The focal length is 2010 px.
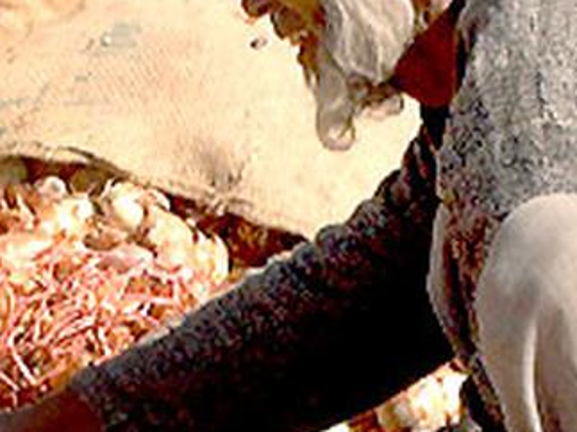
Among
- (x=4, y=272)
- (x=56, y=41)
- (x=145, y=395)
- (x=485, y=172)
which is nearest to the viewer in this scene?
(x=485, y=172)

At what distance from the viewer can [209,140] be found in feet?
11.4

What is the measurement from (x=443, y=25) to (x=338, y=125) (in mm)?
198

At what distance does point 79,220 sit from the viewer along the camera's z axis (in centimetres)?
338

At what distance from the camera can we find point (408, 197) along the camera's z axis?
2598mm

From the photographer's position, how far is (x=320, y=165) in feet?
11.4

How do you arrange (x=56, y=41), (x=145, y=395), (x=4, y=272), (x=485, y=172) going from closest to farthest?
(x=485, y=172) → (x=145, y=395) → (x=4, y=272) → (x=56, y=41)

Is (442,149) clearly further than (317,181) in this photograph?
No

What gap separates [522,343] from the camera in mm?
1933

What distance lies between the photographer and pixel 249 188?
3.43m

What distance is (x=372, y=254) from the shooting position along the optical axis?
2.65 m

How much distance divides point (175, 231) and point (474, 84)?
1364mm

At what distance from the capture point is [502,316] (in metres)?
1.94

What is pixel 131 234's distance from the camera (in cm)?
337

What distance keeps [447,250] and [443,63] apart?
23cm

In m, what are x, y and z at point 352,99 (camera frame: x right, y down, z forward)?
(0.07, -0.14, 2.35)

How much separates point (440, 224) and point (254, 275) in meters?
0.53

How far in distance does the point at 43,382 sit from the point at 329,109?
2.97 feet

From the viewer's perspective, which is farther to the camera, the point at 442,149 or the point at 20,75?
the point at 20,75

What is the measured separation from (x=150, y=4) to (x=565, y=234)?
2.03 metres

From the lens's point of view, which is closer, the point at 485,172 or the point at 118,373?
the point at 485,172

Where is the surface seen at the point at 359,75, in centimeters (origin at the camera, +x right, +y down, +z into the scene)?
(8, -16, 230)

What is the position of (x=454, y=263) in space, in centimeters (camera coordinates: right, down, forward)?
(18, 5, 222)
